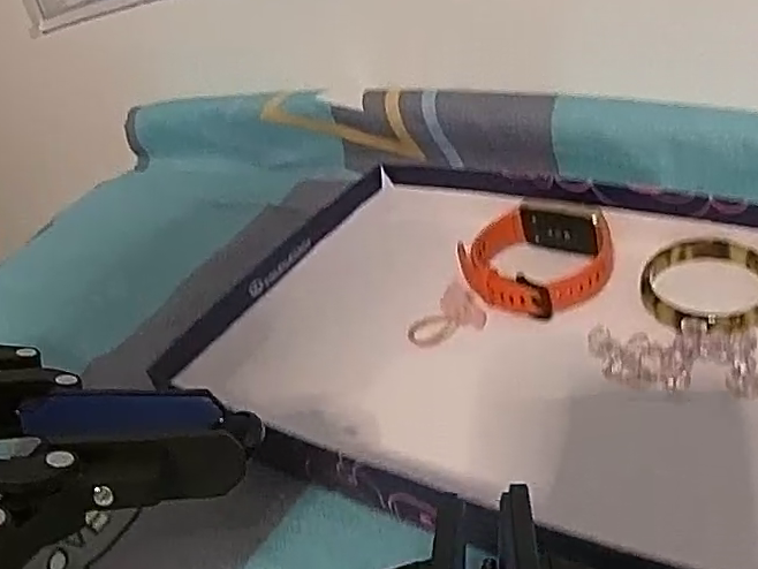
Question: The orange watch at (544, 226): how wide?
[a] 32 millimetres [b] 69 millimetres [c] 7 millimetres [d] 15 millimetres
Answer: b

